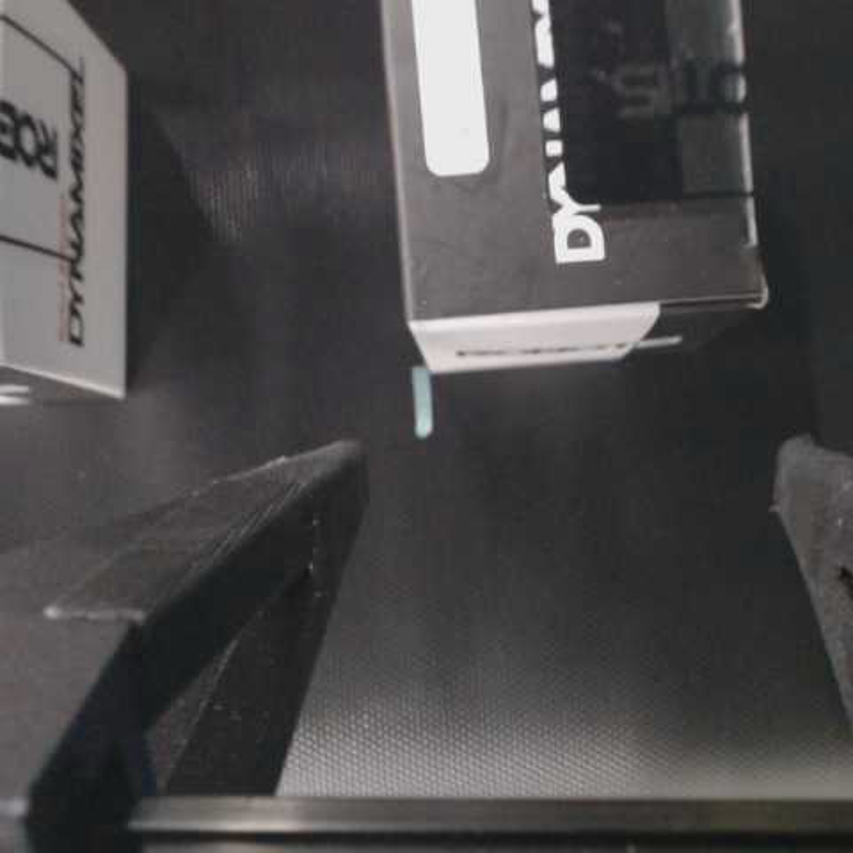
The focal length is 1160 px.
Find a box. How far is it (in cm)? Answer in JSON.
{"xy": [578, 223], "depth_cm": 16.1}
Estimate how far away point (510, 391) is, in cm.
21.4
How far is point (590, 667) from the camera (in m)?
0.21
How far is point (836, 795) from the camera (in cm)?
21.5
